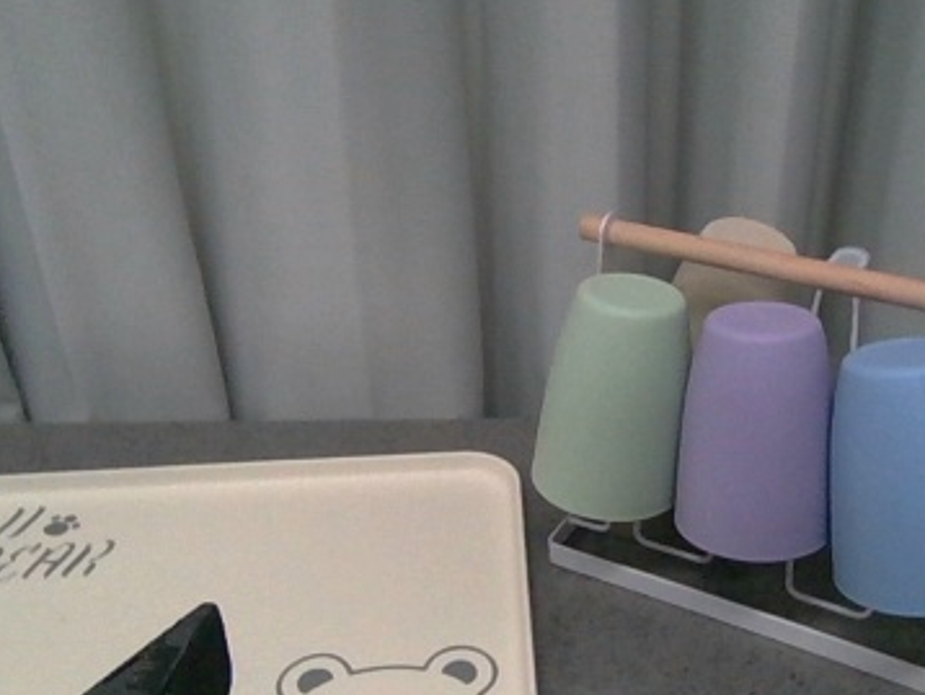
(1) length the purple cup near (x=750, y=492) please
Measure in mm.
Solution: ~117 mm.
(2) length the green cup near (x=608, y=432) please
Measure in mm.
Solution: ~119 mm.
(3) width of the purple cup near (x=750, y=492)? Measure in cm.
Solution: ~6.4 cm.
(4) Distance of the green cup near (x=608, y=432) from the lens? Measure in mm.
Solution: ~485 mm.
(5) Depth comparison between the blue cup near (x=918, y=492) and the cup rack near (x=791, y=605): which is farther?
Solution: The cup rack.
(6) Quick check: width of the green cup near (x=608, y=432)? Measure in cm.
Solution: ~6.6 cm.
